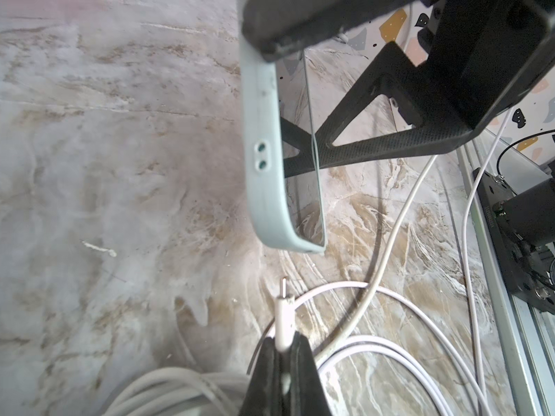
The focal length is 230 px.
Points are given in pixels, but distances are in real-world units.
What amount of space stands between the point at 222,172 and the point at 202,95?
0.081 metres

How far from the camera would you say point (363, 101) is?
138 millimetres

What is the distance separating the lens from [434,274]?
21.0cm

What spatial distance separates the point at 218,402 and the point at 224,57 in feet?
0.938

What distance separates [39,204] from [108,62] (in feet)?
0.414

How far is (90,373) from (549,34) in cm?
19.8

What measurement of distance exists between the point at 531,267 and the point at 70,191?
17.02 inches

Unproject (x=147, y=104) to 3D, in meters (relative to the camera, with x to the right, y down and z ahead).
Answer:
(-0.099, -0.074, 0.186)

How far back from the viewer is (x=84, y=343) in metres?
0.104

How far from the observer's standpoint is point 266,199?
6.1 centimetres

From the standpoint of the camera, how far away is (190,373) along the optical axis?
109 mm

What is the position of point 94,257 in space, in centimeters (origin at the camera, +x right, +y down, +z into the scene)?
(-9.4, 2.4, 12.2)

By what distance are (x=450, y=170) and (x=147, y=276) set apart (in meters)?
0.395

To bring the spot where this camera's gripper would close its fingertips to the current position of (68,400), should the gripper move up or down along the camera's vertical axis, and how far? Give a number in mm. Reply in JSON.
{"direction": "down", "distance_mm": 18}

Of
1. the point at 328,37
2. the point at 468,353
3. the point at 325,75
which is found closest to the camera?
the point at 328,37

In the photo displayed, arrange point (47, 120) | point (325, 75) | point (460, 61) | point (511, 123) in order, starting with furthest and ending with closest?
1. point (511, 123)
2. point (325, 75)
3. point (47, 120)
4. point (460, 61)

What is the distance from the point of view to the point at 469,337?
0.614 feet

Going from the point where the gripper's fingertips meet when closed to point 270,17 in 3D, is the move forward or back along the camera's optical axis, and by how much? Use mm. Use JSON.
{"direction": "back", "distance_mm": 32}

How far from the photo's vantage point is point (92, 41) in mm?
199

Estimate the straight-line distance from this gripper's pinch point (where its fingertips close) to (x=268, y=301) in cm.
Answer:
5.0

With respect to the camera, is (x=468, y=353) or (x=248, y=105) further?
(x=468, y=353)

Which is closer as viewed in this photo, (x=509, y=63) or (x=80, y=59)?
(x=509, y=63)

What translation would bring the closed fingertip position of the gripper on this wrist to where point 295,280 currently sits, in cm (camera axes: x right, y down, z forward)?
(0.8, -0.8, 6.3)

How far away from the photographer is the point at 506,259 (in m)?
0.254

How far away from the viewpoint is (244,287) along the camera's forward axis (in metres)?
0.142

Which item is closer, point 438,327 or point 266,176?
point 266,176

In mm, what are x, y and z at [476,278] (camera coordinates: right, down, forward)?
(206, 68, 231)
